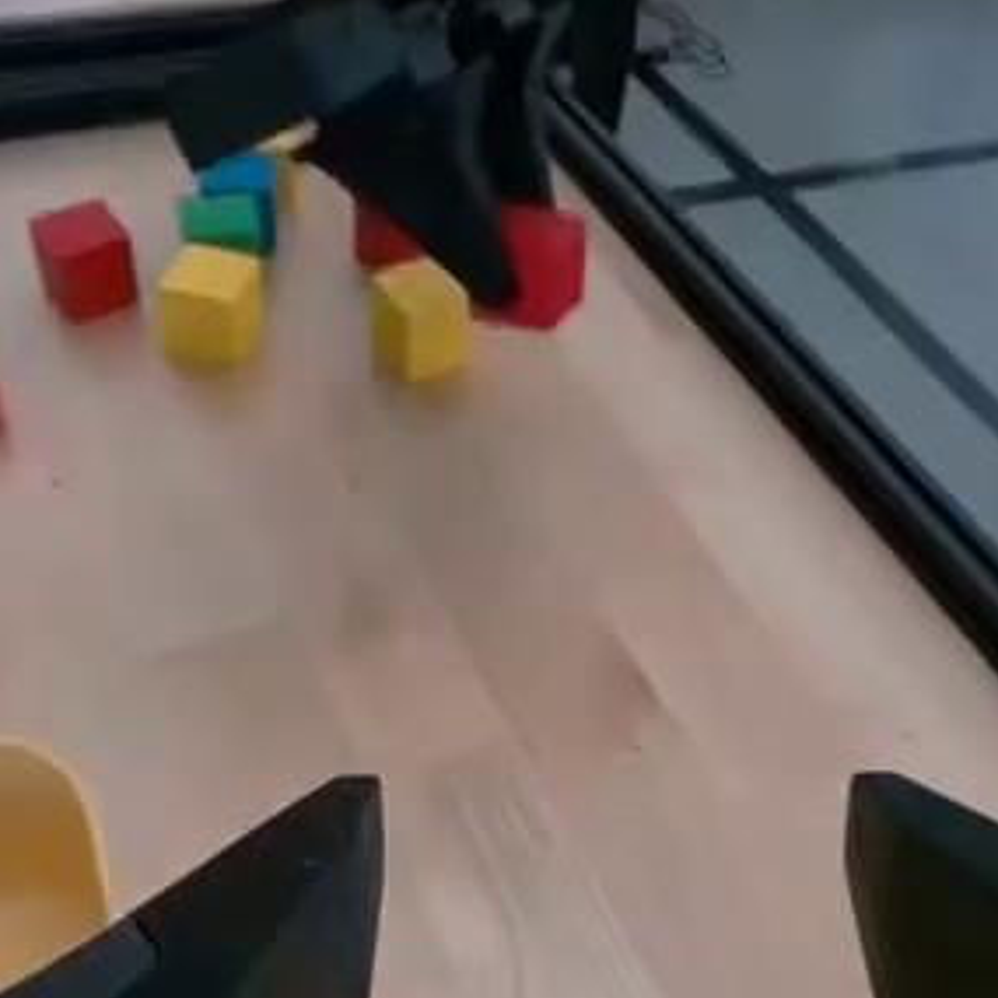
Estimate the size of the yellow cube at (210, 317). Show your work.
Real span ≈ 4.4 cm
Endpoints: (210, 246), (210, 365)
Span in the image = 365 − 246 = 119 px
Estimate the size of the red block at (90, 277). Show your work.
Real span ≈ 4.0 cm
Endpoints: (73, 208), (100, 317)
Span in the image = √((100 − 73)² + (317 − 208)²) = 112 px
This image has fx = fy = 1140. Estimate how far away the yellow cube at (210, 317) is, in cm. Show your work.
Distance from the camera = focal length × real span / span in the image = 1140 × 4.4 / 119 = 42.2 cm
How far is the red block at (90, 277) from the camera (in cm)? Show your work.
Distance from the camera = focal length × real span / span in the image = 1140 × 4.0 / 112 = 40.7 cm
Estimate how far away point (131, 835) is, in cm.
30.5
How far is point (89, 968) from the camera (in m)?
0.069
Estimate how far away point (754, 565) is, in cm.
39.2
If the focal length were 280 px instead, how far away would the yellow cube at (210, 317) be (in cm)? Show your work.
Distance from the camera = focal length × real span / span in the image = 280 × 4.4 / 119 = 10.4 cm
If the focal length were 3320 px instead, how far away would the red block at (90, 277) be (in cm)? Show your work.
Distance from the camera = focal length × real span / span in the image = 3320 × 4.0 / 112 = 118.6 cm
